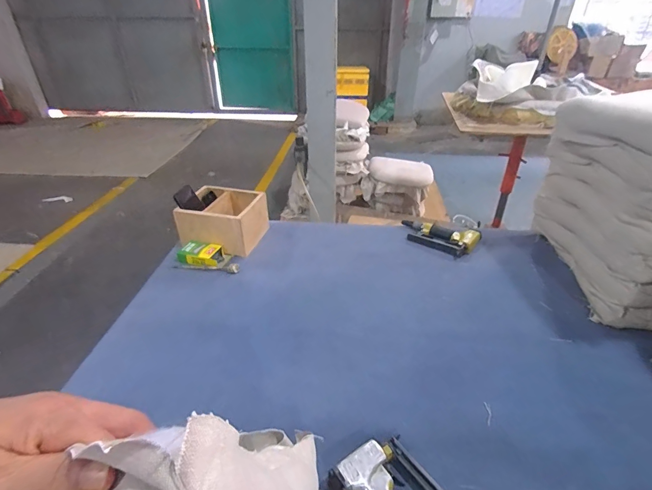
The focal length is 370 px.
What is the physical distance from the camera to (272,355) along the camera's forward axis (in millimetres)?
784

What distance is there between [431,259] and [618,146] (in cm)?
50.5

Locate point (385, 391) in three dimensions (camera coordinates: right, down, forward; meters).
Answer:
(0.117, 0.290, 0.726)

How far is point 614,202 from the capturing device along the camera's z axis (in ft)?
2.708

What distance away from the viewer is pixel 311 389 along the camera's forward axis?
2.369 ft

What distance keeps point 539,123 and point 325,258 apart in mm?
949

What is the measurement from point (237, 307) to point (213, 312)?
0.055 meters

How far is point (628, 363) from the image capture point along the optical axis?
2.475ft

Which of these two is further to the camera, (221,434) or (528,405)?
(528,405)

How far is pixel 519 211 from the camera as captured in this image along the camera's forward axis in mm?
1724

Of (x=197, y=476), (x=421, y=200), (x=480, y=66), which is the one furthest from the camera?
(x=421, y=200)

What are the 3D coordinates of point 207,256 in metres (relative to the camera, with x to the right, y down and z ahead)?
(-0.343, 0.032, 1.054)

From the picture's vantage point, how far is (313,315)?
0.895 meters

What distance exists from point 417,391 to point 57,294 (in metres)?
2.253

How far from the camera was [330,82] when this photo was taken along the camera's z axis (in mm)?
1523

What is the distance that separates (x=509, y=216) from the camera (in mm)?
1762

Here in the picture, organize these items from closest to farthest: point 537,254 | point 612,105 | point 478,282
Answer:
point 612,105, point 478,282, point 537,254

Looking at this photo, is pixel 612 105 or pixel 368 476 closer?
pixel 368 476

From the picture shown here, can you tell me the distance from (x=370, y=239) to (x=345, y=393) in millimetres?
558

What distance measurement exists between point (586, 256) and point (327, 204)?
1.067 m

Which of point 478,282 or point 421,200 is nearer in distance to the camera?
point 478,282

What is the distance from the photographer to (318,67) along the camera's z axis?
4.931ft

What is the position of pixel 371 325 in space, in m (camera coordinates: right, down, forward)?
(0.110, 0.193, 0.873)
